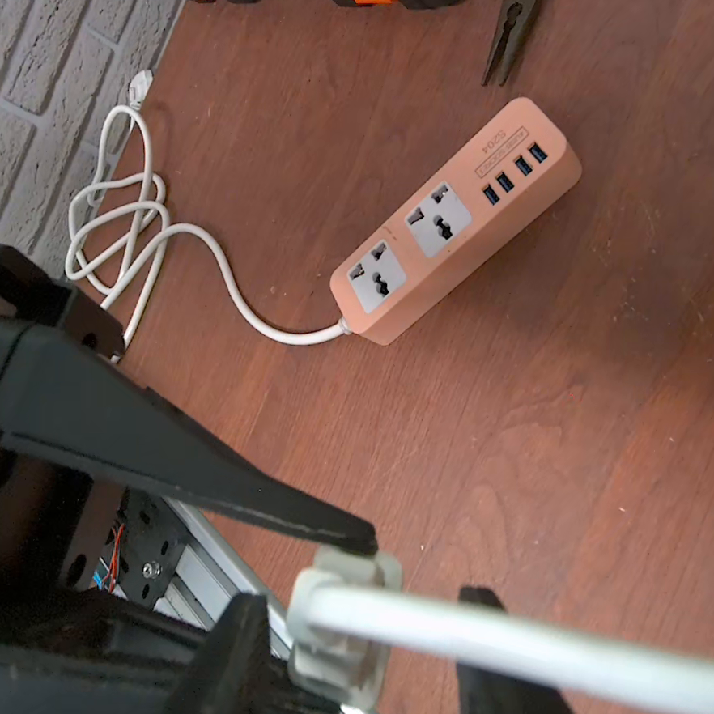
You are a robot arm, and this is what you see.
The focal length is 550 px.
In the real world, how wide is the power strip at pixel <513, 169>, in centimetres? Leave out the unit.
5.6
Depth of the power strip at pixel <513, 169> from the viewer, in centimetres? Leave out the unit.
29.9
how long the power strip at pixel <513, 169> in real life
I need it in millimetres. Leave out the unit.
159
